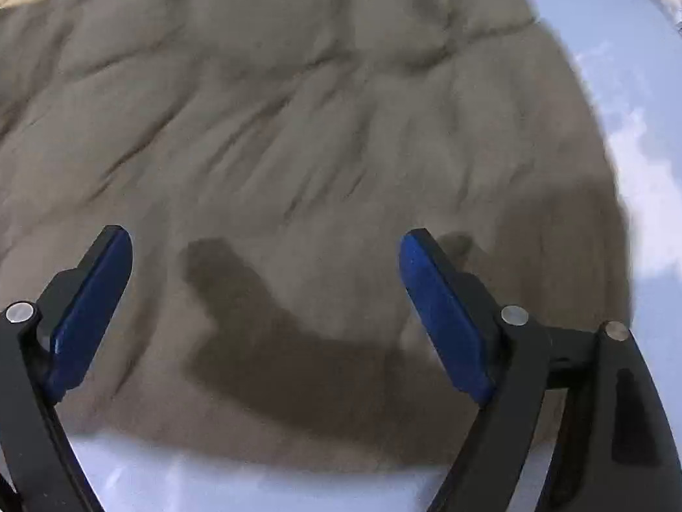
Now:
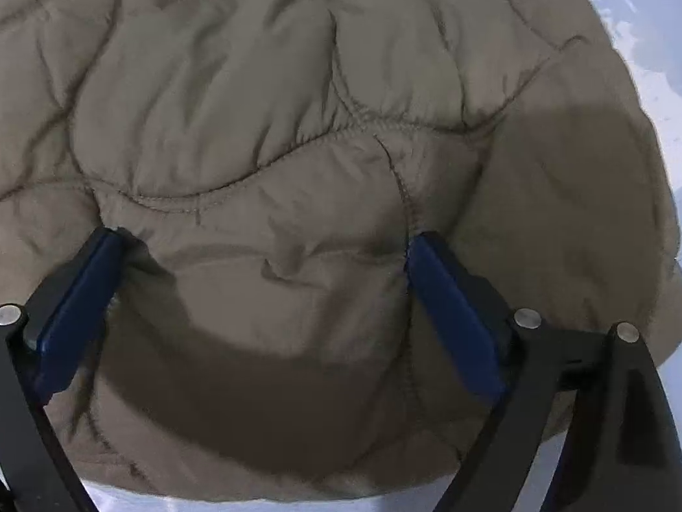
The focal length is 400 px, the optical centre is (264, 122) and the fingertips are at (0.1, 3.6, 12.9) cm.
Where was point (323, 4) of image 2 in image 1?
[364, 95]
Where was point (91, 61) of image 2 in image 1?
[166, 114]
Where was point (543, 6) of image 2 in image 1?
[547, 108]
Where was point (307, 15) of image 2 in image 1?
[350, 102]
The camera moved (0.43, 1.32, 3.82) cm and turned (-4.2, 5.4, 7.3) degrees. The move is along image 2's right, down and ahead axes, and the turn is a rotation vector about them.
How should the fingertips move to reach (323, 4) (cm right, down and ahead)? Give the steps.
Same point in image 1: (364, 95)
Lens distortion: small
With the camera's turn undone = (364, 95) rotated by (4.2, -5.4, -7.3) degrees = (320, 56)
Shift in y = 56 - 4 = 52 px
Pixels from centre = 56 - 122 = -66 px
Depth = (focal length * move down - pixels from centre * move ahead) / shift = (400 * 1.32 - (-66) * 3.82) / 52 = (528 - (-252.12)) / 52 = 780.12 / 52 = 15.0 cm
Right of the camera ~ 2.3 cm
Down from the camera ~ -4.6 cm
From the fingertips = (right, down, depth) - fingertips = (2.3, -4.6, 15.0) - (0.1, 3.6, 12.9) = (2.2, -8.2, 2.1) cm
Between the fingers? no
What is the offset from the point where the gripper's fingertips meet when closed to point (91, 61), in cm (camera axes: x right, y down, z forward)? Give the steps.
Same point in image 1: (166, 114)
Lens distortion: too large to triangulate
Estimated depth ~ 13.8 cm
Right of the camera ~ -6.5 cm
Down from the camera ~ -2.3 cm
From the fingertips = (right, down, depth) - fingertips = (-6.5, -2.3, 13.8) - (0.1, 3.6, 12.9) = (-6.6, -5.9, 0.9) cm
Between the fingers? no
